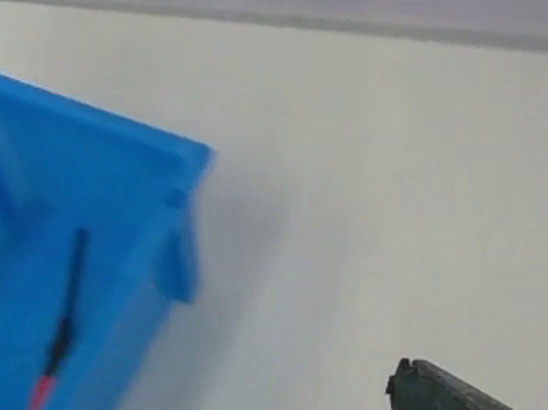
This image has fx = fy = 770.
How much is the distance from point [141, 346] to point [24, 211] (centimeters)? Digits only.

12.4

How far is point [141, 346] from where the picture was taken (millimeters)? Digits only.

436

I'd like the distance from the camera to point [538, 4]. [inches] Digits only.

22.1

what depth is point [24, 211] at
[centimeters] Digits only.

48.3

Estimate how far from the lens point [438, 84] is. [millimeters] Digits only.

575

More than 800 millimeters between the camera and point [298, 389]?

Nope.

